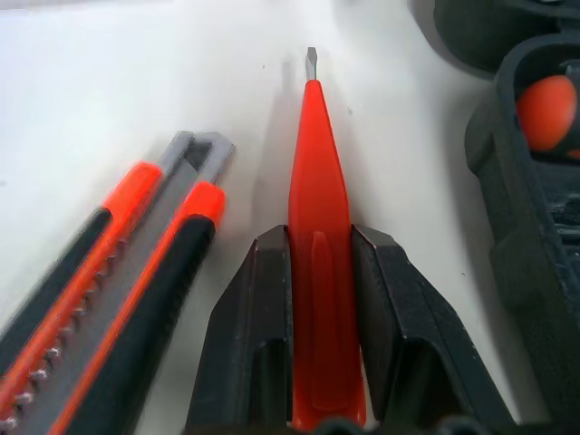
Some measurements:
At which pixel can you see a thin orange tester pen, and how far away, in centimetres? If something is missing from the image, reply 'n/a'.
=> <313, 146>, 10.4 cm
Distance, the orange-black utility knife at pixel <137, 263> to the surface at <102, 297>, in centimetres? If something is missing from the image, reply 'n/a'.
=> 1.1
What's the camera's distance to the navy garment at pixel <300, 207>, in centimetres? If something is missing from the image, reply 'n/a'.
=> n/a
Give an estimate of the distance between the surface at <350, 382> and the surface at <555, 349>. Measure in centimetres.
=> 4.4
I need the actual distance from the surface at <391, 82> to the surface at <92, 336>, not the on-screen one. Measure in centimetres.
=> 12.1
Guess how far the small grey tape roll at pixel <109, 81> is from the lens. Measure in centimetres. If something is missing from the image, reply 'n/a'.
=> n/a
